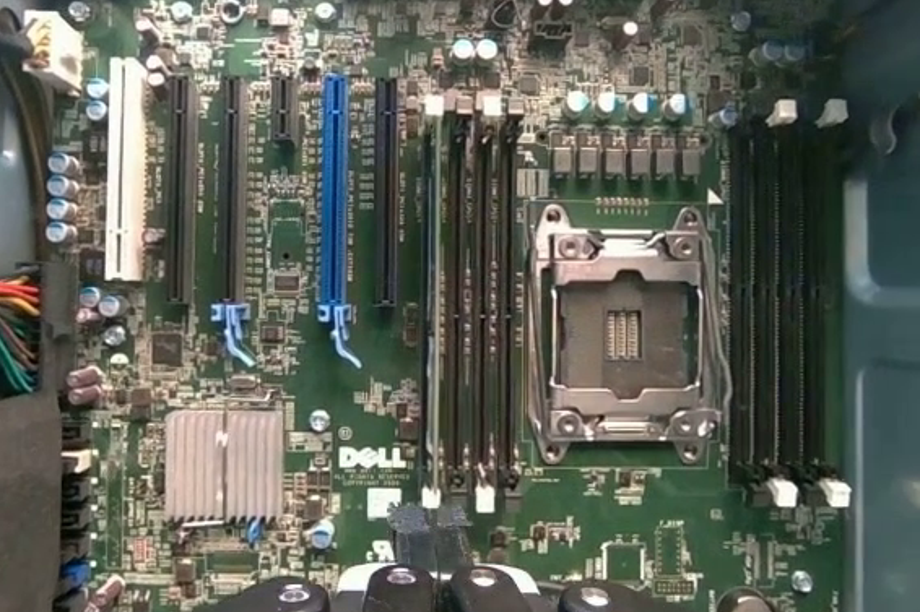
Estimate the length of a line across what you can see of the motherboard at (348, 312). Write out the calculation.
Actual span: about 30.3 cm
Endpoints: (78, 316), (837, 305)
Span in pixels = sqrt((837 - 78)^2 + (316 - 305)^2) = 759 px
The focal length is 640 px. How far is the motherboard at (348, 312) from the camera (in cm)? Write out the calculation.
Depth = focal length * actual span / span in pixels = 640 * 30.3 / 759 = 25.5 cm
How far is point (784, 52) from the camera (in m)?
0.255
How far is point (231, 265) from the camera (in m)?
0.249
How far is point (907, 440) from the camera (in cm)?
22.9
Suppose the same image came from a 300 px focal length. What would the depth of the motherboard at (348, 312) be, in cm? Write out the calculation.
Depth = focal length * actual span / span in pixels = 300 * 30.3 / 759 = 12.0 cm
